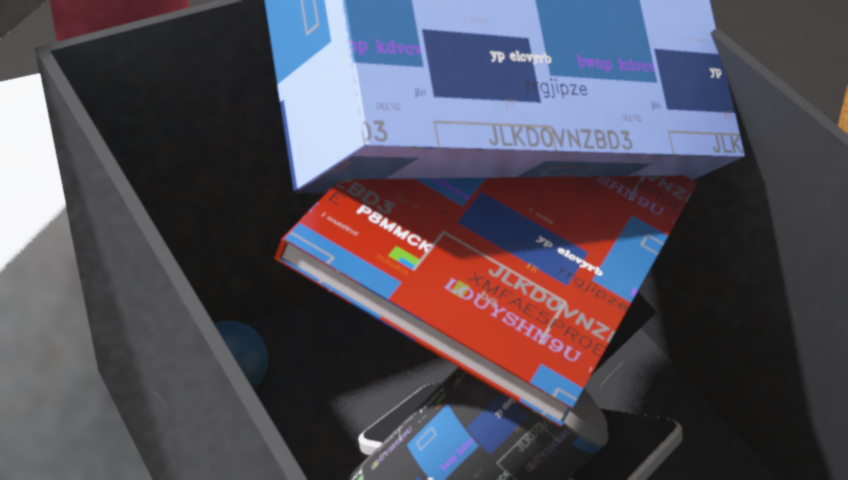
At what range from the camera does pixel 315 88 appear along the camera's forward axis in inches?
24.35

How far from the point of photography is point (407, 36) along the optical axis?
61.2 cm

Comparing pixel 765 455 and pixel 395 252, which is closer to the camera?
pixel 395 252

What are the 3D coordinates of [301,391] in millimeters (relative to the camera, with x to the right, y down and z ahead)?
(-69, 85, 830)

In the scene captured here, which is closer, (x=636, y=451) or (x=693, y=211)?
(x=636, y=451)

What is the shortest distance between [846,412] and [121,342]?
35.7cm

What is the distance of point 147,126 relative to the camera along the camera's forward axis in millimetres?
753

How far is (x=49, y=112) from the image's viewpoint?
0.720 meters

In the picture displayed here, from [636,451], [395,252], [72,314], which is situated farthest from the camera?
[72,314]

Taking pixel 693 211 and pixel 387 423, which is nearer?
pixel 387 423

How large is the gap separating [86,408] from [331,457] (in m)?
0.144

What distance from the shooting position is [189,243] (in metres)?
0.814

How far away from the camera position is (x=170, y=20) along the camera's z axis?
0.722m

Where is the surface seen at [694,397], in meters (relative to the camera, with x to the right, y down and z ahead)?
(0.152, 0.088, 0.829)

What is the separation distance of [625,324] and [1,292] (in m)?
0.403

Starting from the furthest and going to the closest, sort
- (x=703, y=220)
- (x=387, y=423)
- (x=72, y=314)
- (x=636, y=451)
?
(x=72, y=314)
(x=703, y=220)
(x=387, y=423)
(x=636, y=451)

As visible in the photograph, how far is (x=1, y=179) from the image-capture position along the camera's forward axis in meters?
0.978

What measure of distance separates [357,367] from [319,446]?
62mm

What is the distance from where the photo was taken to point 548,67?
2.134 ft

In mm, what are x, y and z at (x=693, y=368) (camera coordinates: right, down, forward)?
(152, 72, 829)

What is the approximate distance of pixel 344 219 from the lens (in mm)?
607

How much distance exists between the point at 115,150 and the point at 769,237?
1.086 feet

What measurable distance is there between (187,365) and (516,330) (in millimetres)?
135
